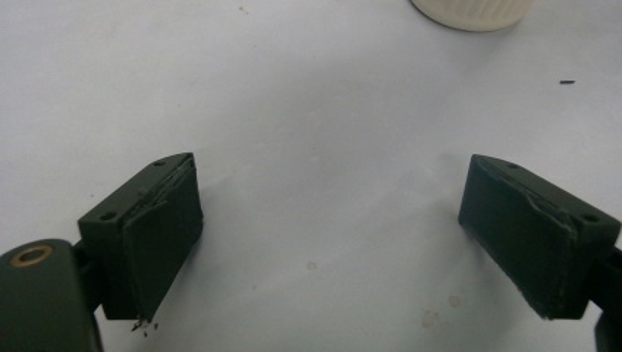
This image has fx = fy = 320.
ok so the point at x=251, y=319 and the point at x=223, y=96, which one is further away from the camera in this shot
Tell me briefly.

the point at x=223, y=96

Quick sanity check: the point at x=283, y=248 more than 7 in out from the camera? Return a boolean.

false

How far does the point at x=35, y=112 lie from the point of view of this shot? Tell me briefly.

Somewhere near 4.6 in.

Is the point at x=517, y=263 at a shallower depth than the point at x=63, y=236? Return a boolean.

true

How far into the scene is the point at x=436, y=162, counting from the camera? Tell me briefly.

Maybe 4.4 in.

What's the length of the vector from the point at x=283, y=248 to the point at x=251, y=319? Answer in a sentence.

My estimate is 0.9 in.

